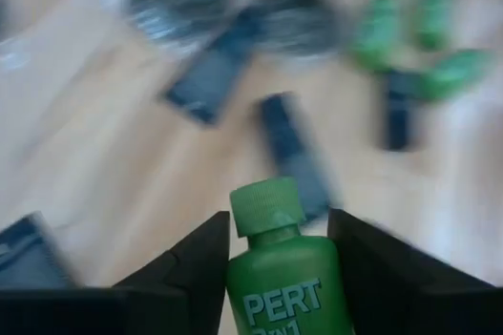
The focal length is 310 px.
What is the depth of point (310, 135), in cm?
27.2
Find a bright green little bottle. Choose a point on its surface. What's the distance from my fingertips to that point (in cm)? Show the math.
Where the fingertips would meet: pixel (282, 220), depth ≈ 11.0 cm
Bright green little bottle: pixel (275, 272), depth ≈ 8.3 cm
Ahead = object depth − fingertip depth = 8.3 − 11.0 = -2.7 cm
Right of the fingertips ≈ -0.4 cm
Down from the fingertips ≈ 0.9 cm
Total distance = √(ahead² + right² + down²) = √((-2.7)² + (-0.4)² + 0.9²) = 2.9 cm
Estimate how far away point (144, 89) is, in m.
0.237
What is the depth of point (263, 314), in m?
0.081
